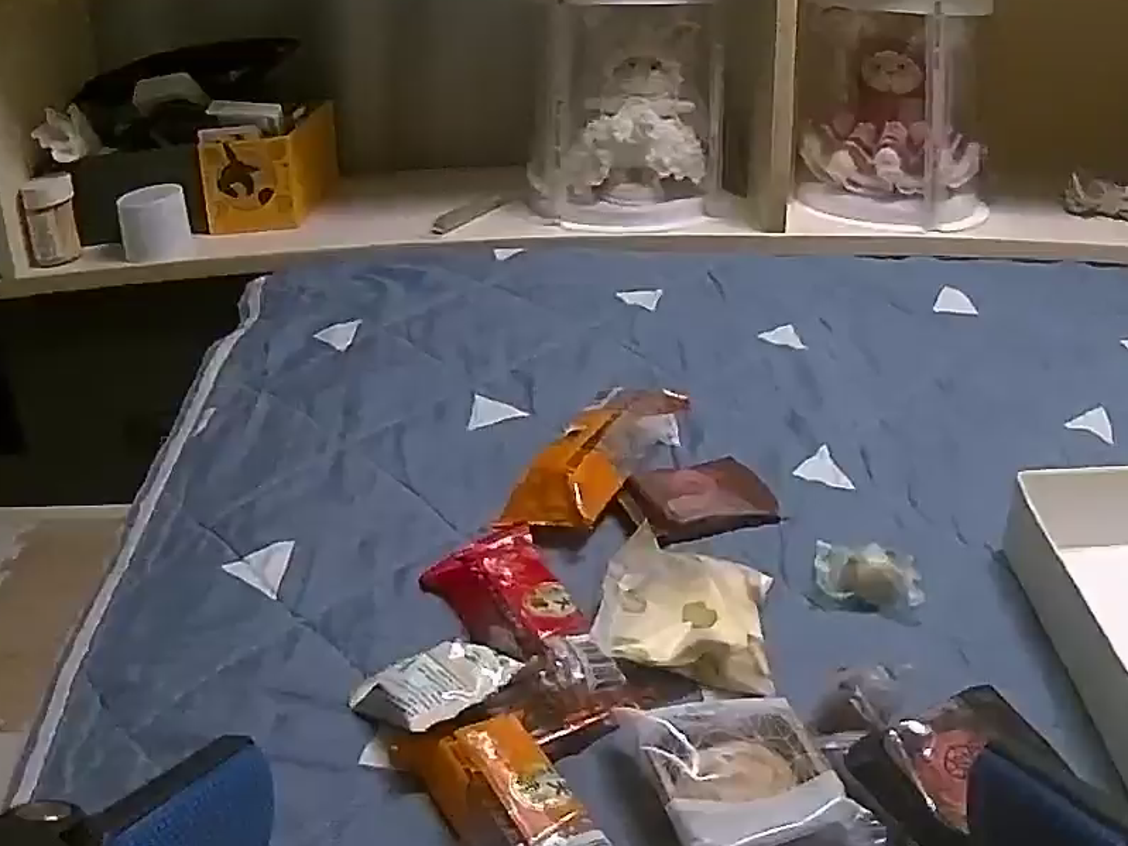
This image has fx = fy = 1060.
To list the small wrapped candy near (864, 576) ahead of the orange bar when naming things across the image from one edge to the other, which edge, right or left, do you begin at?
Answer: right
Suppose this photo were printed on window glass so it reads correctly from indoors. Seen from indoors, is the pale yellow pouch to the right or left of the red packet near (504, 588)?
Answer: right
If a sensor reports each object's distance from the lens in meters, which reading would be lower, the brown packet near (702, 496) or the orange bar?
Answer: the orange bar
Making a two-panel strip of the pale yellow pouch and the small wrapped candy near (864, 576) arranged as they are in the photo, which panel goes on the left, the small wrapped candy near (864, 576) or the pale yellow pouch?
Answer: the pale yellow pouch
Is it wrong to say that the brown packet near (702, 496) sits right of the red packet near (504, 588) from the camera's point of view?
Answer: no
